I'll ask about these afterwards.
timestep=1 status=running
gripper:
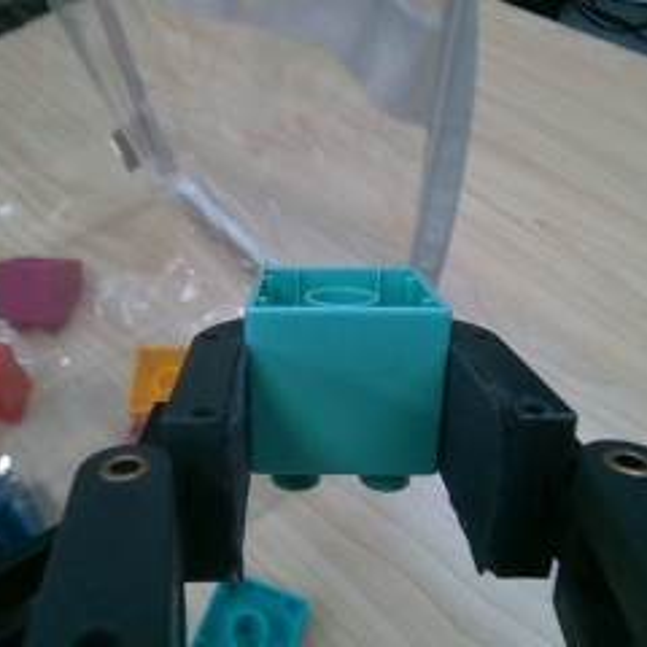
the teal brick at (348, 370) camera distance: 9 cm
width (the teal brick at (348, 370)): 3 cm
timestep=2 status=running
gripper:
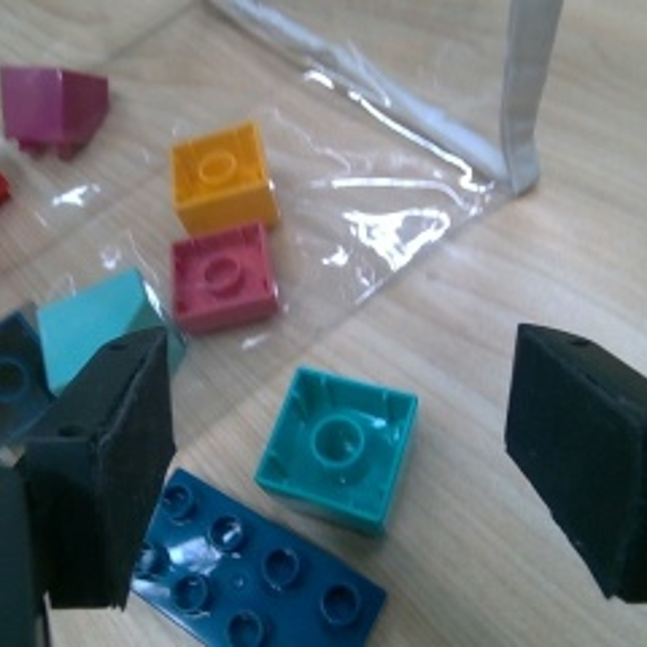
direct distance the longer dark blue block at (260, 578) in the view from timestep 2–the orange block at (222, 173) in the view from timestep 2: 13 cm
